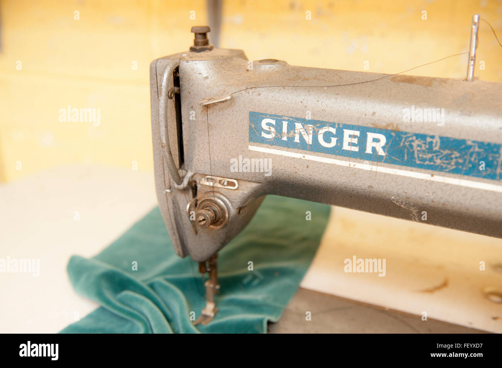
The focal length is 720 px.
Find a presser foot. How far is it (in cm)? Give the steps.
Pixel: (209, 289)
Opposite edges: (206, 324), (212, 255)
Apparent size = √((212 - 206)² + (324 - 255)²) = 69 px
Actual size ≈ 5.9 cm
Depth = focal length × actual size / apparent size = 720 × 5.9 / 69 = 61.6 cm
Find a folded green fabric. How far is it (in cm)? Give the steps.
Pixel: (184, 282)
Opposite edges: (61, 332), (316, 247)
Apparent size = √((316 - 61)² + (332 - 247)²) = 269 px
Actual size ≈ 24.7 cm
Depth = focal length × actual size / apparent size = 720 × 24.7 / 269 = 66.1 cm
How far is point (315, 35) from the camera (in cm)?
78.8
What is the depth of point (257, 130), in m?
0.515
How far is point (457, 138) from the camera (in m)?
0.461
